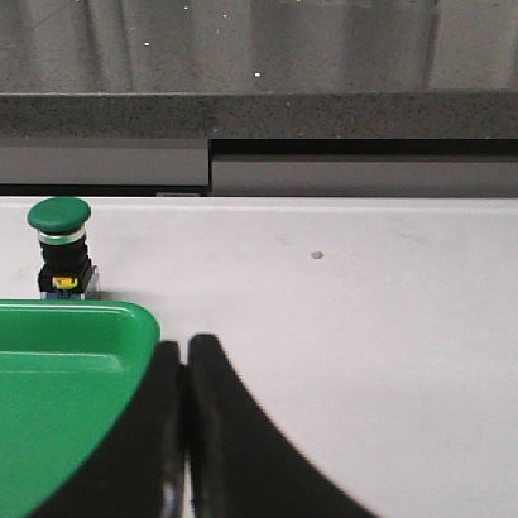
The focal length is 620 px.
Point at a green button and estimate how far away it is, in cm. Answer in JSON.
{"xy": [62, 214], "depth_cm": 37.7}
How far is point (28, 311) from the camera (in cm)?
37.7
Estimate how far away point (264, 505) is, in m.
0.064
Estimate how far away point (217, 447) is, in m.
0.077
